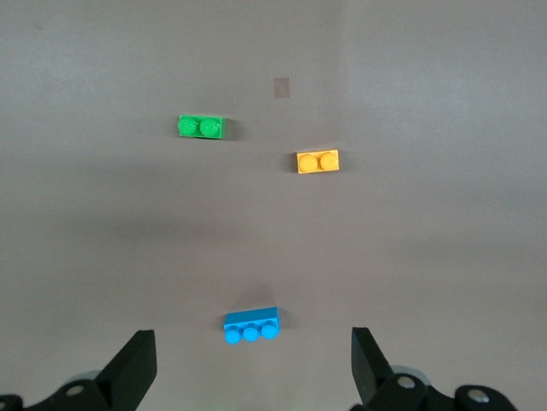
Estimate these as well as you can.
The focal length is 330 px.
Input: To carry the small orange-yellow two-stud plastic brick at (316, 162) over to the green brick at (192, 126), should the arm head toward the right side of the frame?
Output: No.
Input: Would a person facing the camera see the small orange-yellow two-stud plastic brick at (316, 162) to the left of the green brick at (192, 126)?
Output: Yes.
